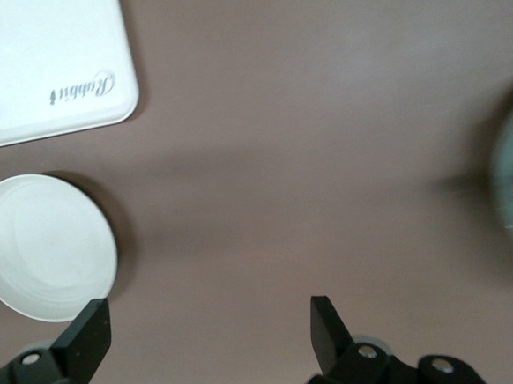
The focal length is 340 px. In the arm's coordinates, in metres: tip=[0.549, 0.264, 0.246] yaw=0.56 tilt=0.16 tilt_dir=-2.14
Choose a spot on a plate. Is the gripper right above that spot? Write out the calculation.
Plate: pixel (43, 250)
Going straight down, the gripper lands at: (251, 192)
Error right in the image ~ -0.262 m
Error up in the image ~ -0.077 m
Image right, in the arm's axes = (cos(yaw), sin(yaw)) = (cos(0.56), sin(0.56)) = (0.847, 0.531)
Image up, in the arm's axes = (-sin(yaw), cos(yaw)) = (-0.531, 0.847)
Move = error right * image right + error up * image up = -0.262 * (0.847, 0.531) + (-0.077) * (-0.531, 0.847) = (-0.181, -0.204) m
Target = tip + move = (0.549, 0.264) + (-0.181, -0.204) = (0.368, 0.060) m
Length of the move = sqrt((-0.181)**2 + (-0.204)**2) = 0.273 m
Lined up (within 0.02 m)? 0.273 >= 0.02, so no
